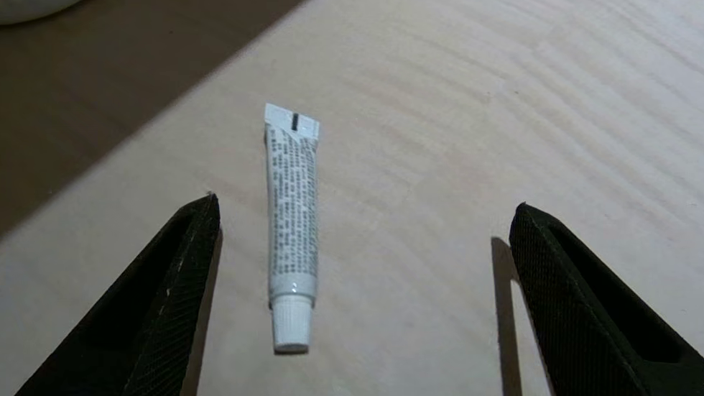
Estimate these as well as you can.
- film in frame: no
- viewer distance to the spot at (151, 207): 0.132 m
- pixel of the ribbed cap: (292, 324)
